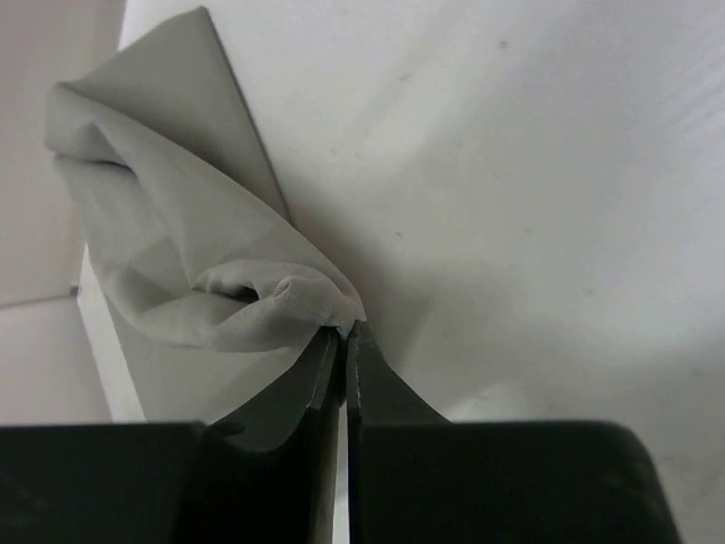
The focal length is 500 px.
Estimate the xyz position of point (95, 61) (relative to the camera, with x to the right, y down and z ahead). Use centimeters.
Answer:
(-26.8, -21.1, 49.0)

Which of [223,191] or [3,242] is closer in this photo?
[223,191]

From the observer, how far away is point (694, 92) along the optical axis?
128mm

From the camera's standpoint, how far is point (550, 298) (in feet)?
0.552

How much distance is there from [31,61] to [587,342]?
0.537 m

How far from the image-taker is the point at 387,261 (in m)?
0.225

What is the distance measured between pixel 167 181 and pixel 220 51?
0.112m

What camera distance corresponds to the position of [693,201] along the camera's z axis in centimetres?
13.2

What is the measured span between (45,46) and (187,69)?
0.846 feet

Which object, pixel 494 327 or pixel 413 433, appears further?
pixel 494 327

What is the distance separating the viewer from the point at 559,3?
0.150m

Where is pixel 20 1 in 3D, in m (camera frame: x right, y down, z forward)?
(-0.287, -0.227, 0.410)

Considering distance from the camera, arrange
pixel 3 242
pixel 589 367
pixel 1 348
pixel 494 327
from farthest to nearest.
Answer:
pixel 1 348 > pixel 3 242 > pixel 494 327 > pixel 589 367

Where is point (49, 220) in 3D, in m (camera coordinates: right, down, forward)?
(-0.432, -0.071, 0.676)

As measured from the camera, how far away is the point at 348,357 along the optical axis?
0.113m

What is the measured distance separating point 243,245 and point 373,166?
0.069 meters

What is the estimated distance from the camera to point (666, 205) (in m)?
0.137

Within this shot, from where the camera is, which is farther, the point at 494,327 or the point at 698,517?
the point at 494,327

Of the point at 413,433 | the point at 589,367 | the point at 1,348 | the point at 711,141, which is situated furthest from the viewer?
the point at 1,348

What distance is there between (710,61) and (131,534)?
0.515ft

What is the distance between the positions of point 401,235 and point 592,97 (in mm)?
94

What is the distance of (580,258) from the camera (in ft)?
0.519

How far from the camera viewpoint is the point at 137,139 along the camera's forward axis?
10.11 inches
